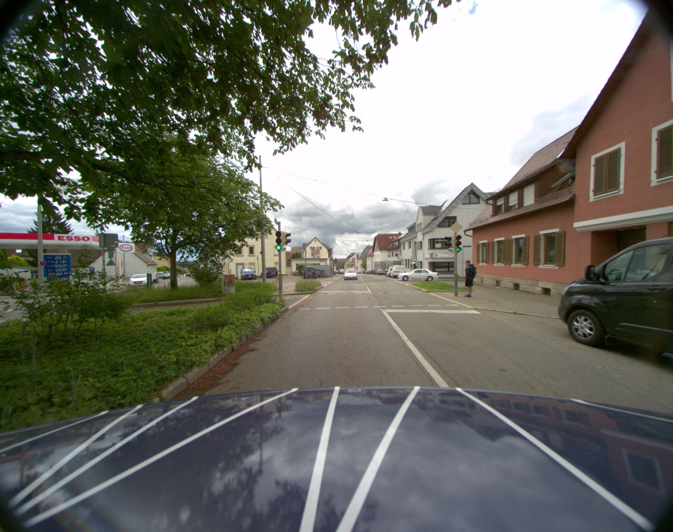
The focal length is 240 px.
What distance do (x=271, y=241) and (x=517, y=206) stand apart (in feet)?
123

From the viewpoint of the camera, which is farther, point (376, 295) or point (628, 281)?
point (376, 295)

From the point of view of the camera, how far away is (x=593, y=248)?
29.8 feet

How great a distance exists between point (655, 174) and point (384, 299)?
9447 mm

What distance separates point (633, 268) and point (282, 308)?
26.1 ft

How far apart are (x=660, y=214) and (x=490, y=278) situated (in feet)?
33.2

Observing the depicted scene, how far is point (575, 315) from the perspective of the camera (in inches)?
198

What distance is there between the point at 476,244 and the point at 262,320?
18.3 meters

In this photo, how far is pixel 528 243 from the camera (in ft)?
41.3

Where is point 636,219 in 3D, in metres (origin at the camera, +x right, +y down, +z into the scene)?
(9.34, -1.53, 7.40)

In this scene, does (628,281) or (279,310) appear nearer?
(628,281)

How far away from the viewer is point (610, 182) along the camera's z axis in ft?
26.9

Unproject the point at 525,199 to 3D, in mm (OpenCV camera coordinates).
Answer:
(10328, -3799, 13008)

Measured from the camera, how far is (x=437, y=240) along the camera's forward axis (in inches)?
1206

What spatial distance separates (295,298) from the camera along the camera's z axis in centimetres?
1194

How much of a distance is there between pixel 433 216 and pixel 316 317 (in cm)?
3096

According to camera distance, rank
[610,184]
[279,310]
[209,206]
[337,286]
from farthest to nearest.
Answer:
1. [337,286]
2. [610,184]
3. [279,310]
4. [209,206]

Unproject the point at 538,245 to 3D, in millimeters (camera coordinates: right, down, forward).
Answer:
(10083, -1139, 11849)

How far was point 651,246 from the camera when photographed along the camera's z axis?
283 inches

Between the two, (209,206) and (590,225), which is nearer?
(209,206)

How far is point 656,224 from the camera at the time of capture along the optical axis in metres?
6.99

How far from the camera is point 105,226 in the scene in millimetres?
5105

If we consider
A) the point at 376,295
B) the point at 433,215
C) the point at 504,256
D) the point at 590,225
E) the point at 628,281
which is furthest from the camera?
the point at 433,215
